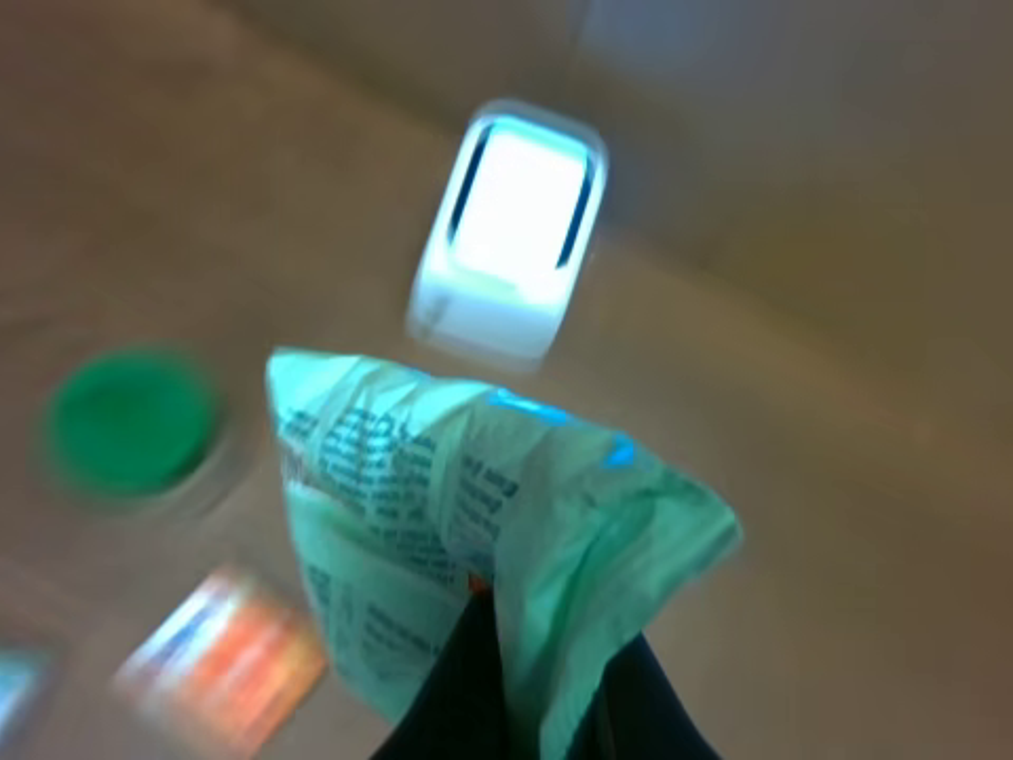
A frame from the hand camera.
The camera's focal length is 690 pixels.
Q: At which pixel can you see the lit white scanner, and how far away, in cm?
A: (509, 222), 40.1 centimeters
Q: Point to a pale green packet.
A: (492, 518)
